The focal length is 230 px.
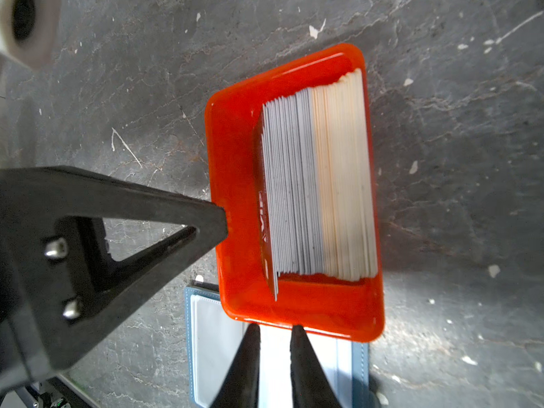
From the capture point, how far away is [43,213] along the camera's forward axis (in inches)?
2.94

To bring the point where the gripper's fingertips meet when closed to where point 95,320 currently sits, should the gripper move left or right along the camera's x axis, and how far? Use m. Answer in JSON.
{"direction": "left", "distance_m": 0.067}

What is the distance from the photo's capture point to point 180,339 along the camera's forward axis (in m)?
0.228

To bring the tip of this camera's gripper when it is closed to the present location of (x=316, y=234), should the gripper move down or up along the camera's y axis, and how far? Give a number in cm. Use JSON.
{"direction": "up", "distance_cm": 3.7}

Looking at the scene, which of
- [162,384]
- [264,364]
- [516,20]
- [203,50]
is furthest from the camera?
[162,384]

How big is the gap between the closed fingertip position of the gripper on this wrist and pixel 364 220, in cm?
6.0

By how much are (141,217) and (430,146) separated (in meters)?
0.149

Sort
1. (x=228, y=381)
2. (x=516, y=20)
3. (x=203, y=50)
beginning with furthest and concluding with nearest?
1. (x=203, y=50)
2. (x=516, y=20)
3. (x=228, y=381)

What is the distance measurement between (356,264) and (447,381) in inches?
3.65

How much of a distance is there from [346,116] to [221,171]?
0.275 feet

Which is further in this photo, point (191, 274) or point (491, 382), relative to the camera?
point (191, 274)

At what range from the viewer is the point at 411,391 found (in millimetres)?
134

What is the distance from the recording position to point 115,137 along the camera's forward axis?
26.5cm

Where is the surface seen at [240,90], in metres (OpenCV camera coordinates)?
(-0.019, -0.062, 0.135)

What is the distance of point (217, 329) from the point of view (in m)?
0.190

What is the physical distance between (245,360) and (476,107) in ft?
0.498

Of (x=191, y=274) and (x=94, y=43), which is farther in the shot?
(x=94, y=43)

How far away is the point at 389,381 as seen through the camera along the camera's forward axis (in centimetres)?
13.9

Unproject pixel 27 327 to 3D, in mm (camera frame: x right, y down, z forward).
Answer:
(-77, 37, 73)

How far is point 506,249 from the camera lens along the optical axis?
4.39 inches

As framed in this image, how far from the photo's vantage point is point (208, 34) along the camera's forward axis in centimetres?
19.4

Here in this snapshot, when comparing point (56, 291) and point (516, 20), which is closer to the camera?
point (56, 291)

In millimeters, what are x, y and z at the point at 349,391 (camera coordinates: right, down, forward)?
(49, 111, 143)

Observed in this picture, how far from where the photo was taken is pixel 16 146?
413 mm

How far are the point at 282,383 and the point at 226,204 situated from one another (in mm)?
129

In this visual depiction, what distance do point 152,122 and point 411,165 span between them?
23.2 centimetres

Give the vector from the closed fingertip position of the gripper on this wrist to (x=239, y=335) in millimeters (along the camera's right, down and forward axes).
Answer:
(-26, 46, 86)
